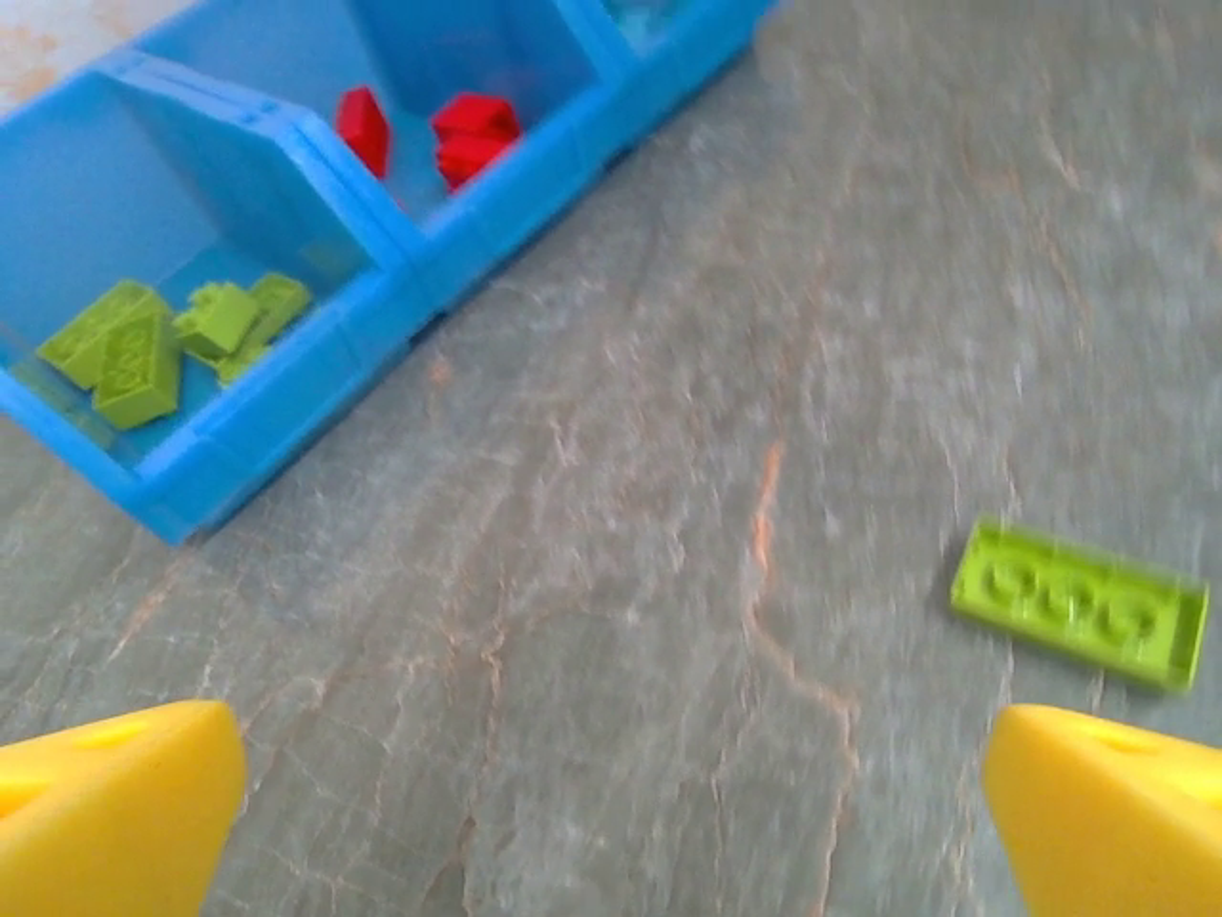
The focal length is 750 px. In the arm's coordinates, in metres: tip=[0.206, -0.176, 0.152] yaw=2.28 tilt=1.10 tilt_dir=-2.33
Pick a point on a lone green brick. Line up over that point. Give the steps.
Lone green brick: pixel (1083, 602)
Where the gripper would land: (727, 892)
Gap right in the image ≈ 0.117 m
Gap up in the image ≈ 0.073 m
Image right, in the arm's axes = (cos(yaw), sin(yaw)) = (cos(2.28), sin(2.28)) = (-0.651, 0.759)
Image up, in the arm's axes = (-sin(yaw), cos(yaw)) = (-0.759, -0.651)
Move = gap right · image right + gap up · image up = 0.117 · (-0.651, 0.759) + 0.073 · (-0.759, -0.651) = (-0.132, 0.041) m
Goal = tip + move = (0.206, -0.176) + (-0.132, 0.041) = (0.074, -0.135) m
Distance to move = √((-0.132)² + 0.041²) = 0.138 m
Already lined up (within 0.02 m)? 0.138 ≥ 0.02, so no
